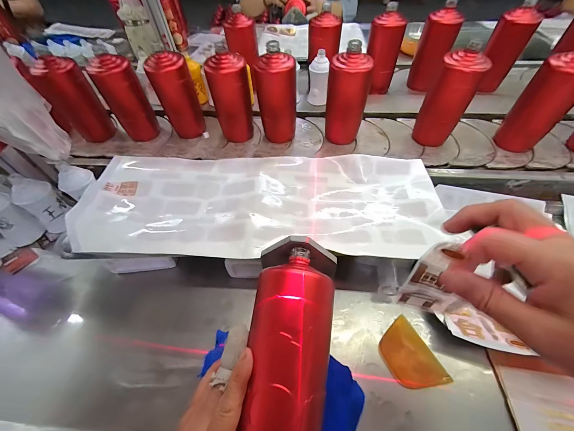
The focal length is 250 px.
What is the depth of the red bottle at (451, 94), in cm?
52.5
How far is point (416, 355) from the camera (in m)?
0.328
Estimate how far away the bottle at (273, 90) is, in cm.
54.9
